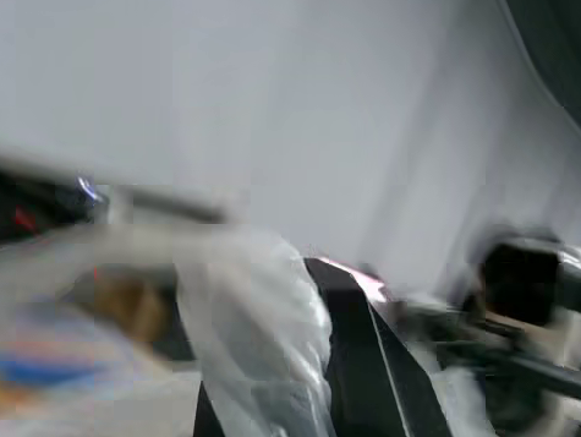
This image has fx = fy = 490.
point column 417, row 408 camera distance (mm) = 64
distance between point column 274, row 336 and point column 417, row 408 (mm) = 21
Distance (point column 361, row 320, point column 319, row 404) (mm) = 14
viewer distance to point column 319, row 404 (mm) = 63
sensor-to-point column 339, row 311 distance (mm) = 71
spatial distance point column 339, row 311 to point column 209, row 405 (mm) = 23
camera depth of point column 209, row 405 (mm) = 65
